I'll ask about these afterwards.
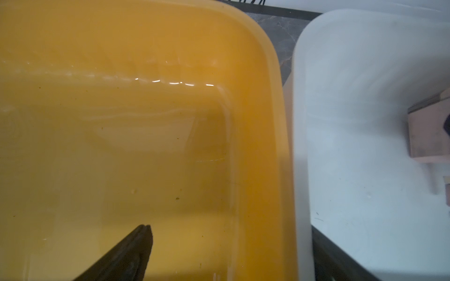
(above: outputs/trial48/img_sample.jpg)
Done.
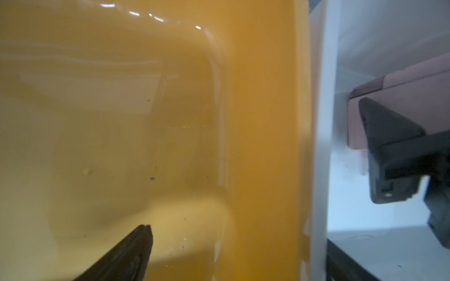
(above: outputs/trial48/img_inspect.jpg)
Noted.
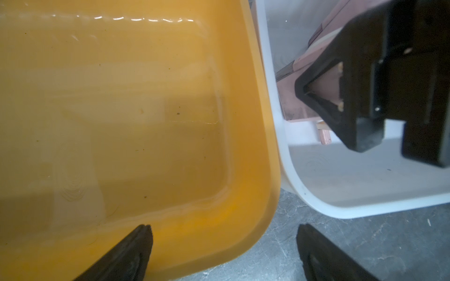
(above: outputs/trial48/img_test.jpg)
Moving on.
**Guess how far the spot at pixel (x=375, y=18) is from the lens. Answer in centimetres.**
6.6 centimetres

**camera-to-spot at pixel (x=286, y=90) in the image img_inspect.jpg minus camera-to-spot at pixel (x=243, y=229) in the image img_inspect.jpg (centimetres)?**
-3.7 centimetres

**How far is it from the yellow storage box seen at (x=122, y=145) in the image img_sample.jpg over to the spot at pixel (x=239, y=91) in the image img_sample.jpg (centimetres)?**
12.0 centimetres

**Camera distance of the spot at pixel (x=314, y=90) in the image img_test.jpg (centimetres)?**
13.4 centimetres

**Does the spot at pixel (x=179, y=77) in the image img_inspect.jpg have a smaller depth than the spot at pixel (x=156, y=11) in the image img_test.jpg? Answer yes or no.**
yes

